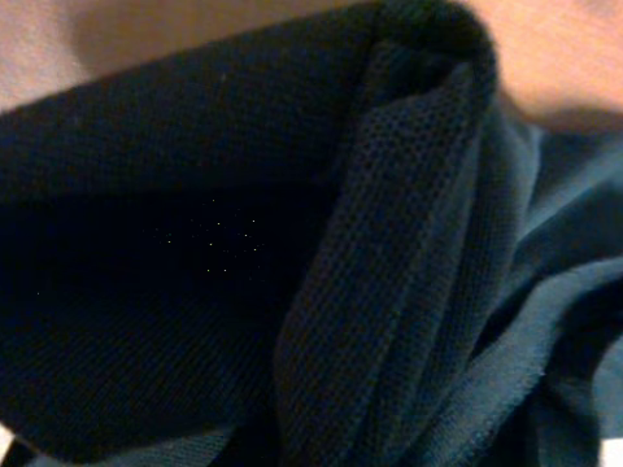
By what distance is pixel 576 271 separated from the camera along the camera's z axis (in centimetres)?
18.0

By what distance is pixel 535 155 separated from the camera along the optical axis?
16.1 cm

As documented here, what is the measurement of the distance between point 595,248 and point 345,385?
173 mm

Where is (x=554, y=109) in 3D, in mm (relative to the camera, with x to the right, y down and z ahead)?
(92, -47, 159)

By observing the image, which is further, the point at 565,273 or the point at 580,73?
the point at 565,273

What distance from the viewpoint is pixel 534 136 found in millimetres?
159

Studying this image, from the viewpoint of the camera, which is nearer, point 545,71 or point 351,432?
point 351,432

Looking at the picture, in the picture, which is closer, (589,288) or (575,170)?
(575,170)

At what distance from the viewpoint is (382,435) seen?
0.195 feet

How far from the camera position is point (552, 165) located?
16.3 centimetres

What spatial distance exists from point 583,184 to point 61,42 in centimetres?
18.9

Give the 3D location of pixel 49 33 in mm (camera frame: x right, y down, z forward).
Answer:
(-68, -52, 109)

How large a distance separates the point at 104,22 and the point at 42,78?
0.022 m

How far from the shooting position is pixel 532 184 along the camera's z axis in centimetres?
16.2

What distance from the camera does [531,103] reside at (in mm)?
156

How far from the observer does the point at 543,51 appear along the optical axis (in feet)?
0.494

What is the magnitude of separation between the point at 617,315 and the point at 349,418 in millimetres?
198
